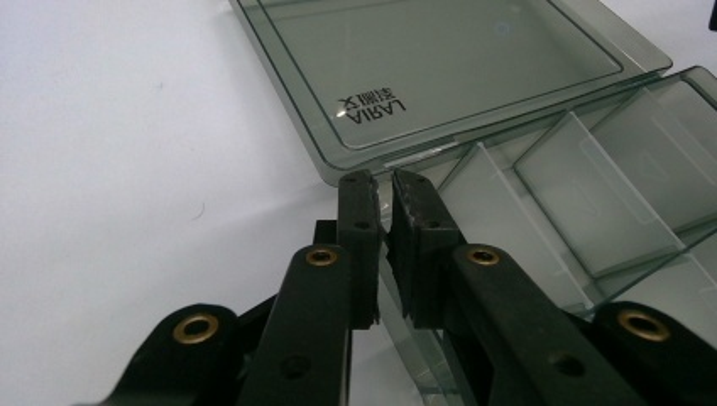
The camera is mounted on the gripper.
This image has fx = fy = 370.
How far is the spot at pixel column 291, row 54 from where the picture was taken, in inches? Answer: 6.9 in.
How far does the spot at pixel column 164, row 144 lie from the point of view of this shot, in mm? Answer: 150 mm.
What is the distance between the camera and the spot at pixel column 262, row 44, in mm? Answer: 176 mm.
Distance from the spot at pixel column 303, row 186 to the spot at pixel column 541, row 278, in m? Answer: 0.095 m.
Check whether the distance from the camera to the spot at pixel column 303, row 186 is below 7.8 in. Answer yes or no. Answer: Yes.
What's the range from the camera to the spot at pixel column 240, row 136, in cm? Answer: 15.9 cm.
